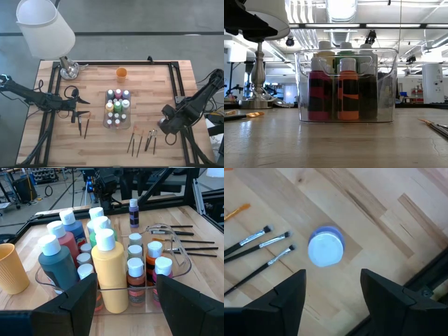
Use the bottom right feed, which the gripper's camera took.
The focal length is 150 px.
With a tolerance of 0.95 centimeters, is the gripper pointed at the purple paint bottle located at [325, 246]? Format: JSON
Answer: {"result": false}
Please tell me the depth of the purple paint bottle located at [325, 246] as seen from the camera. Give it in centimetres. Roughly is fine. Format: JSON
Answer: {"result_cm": 11}
